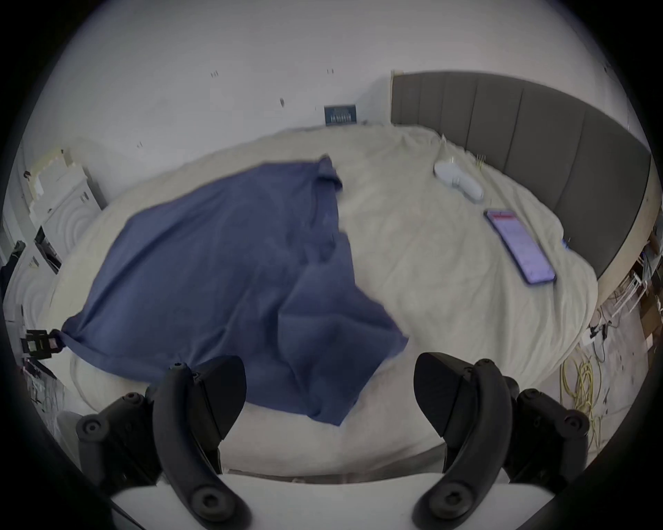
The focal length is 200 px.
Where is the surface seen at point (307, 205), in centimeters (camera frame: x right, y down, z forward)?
(-3.9, -9.5, 29.8)

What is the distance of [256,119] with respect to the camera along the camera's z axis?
0.83m

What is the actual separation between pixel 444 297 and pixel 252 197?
0.34 m

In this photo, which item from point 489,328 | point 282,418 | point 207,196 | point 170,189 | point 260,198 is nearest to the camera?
point 282,418

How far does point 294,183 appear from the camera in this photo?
0.34m

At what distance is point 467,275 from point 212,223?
1.278 feet

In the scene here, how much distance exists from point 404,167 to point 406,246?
9.51 inches

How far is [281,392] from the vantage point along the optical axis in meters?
0.14

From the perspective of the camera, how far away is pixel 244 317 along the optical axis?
0.609ft

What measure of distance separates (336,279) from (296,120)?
3.541ft

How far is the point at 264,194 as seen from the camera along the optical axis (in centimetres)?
32.4

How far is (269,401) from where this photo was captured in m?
0.14

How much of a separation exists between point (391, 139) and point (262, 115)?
2.522 ft

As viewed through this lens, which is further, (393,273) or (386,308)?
(393,273)

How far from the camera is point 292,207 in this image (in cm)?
29.6

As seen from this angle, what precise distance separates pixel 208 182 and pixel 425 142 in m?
0.65

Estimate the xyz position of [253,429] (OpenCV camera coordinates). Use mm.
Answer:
(-70, 147, 126)

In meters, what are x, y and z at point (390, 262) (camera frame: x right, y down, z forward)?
(0.069, -0.003, 0.224)

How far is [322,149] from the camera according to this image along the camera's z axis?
1.593ft

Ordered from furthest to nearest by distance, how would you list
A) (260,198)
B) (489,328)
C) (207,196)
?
(207,196) → (260,198) → (489,328)

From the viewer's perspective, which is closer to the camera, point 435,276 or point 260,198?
point 435,276

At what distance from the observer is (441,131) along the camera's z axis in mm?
495

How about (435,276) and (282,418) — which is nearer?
(282,418)
